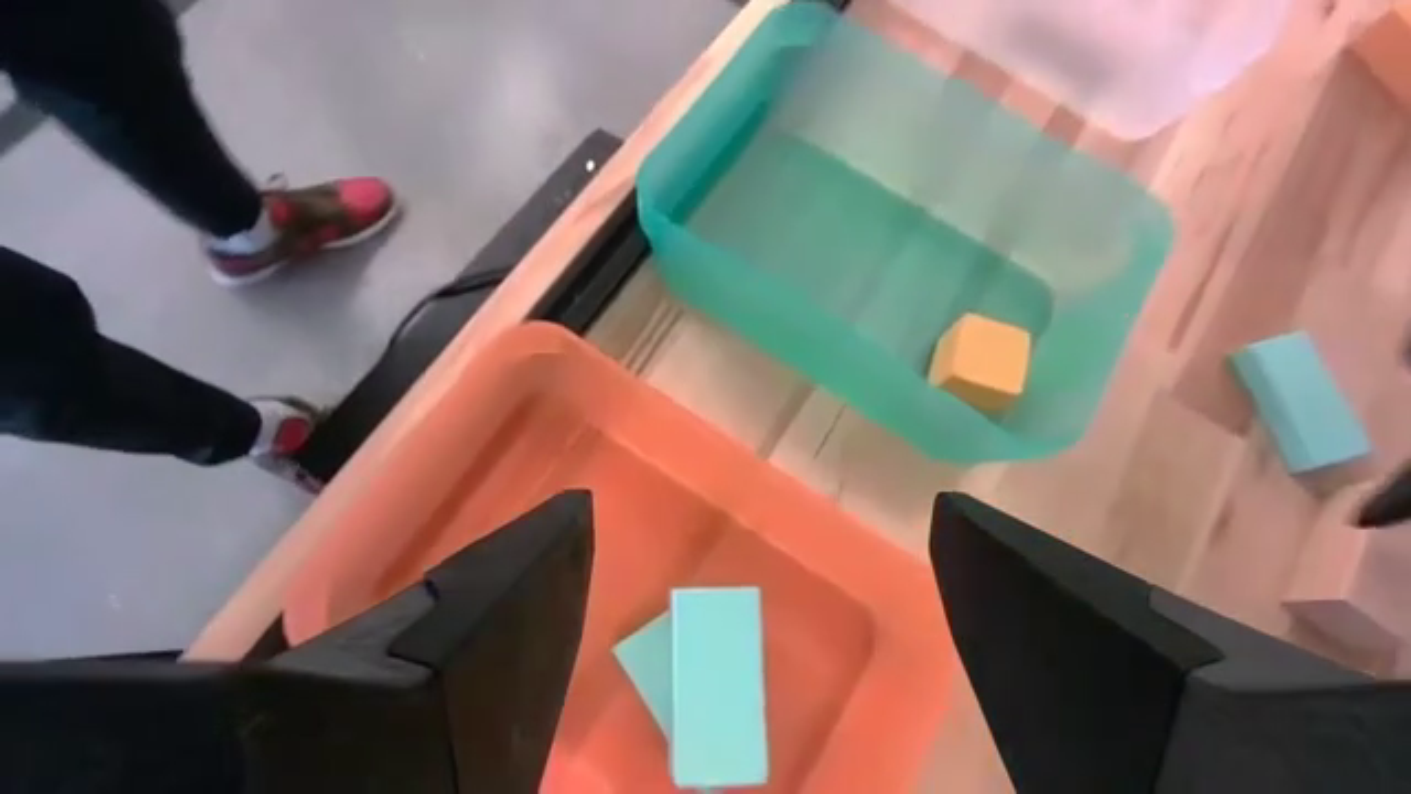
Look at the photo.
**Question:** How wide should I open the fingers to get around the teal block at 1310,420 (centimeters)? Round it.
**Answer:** I'd put it at 3 cm.

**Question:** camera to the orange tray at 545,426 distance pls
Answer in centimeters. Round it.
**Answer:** It's about 30 cm away.

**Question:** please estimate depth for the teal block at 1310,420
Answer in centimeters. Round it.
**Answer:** Somewhere near 31 cm.

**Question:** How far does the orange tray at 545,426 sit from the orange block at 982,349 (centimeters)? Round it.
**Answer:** About 18 cm.

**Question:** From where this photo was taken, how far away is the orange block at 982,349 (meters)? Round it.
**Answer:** Looks like 0.29 m.

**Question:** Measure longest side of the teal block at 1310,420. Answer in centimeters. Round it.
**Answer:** That's around 6 cm.

